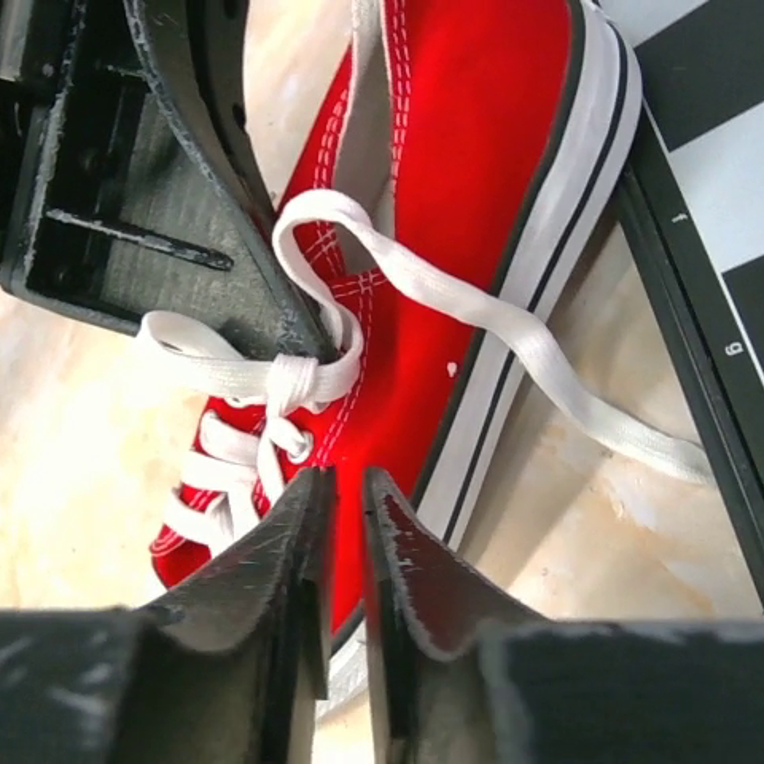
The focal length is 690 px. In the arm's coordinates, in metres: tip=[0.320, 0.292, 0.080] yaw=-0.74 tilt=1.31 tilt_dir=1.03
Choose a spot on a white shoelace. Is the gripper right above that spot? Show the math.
White shoelace: at (288, 382)
Spot straight below the gripper: (487, 526)
Offset right in the picture ≈ -0.014 m
Offset up in the picture ≈ 0.025 m
Picture right, in the arm's axes = (cos(yaw), sin(yaw)) = (cos(-0.74), sin(-0.74)) = (0.738, -0.674)
Picture up, in the arm's axes = (-sin(yaw), cos(yaw)) = (0.674, 0.738)
Move = offset right × picture right + offset up × picture up = -0.014 × (0.738, -0.674) + 0.025 × (0.674, 0.738) = (0.007, 0.028) m
New position = tip + move = (0.320, 0.292) + (0.007, 0.028) = (0.327, 0.320) m
Distance to move = √(0.007² + 0.028²) = 0.029 m
Lined up (within 0.02 m)? 0.029 ≥ 0.02, so no
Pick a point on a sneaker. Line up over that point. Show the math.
Sneaker: at (471, 136)
Spot straight below the gripper: (487, 526)
Offset right in the picture ≈ 0.035 m, ignoring height (the point only appears left of the landing spot because of the viewpoint)
Offset up in the picture ≈ 0.076 m
Picture right, in the arm's axes = (cos(yaw), sin(yaw)) = (cos(-0.74), sin(-0.74)) = (0.738, -0.674)
Picture up, in the arm's axes = (-sin(yaw), cos(yaw)) = (0.674, 0.738)
Move = offset right × picture right + offset up × picture up = 0.035 × (0.738, -0.674) + 0.076 × (0.674, 0.738) = (0.077, 0.032) m
New position = tip + move = (0.320, 0.292) + (0.077, 0.032) = (0.397, 0.324) m
Distance to move = √(0.077² + 0.032²) = 0.083 m
Lined up before the move (within 0.02 m)? 0.083 ≥ 0.02, so no
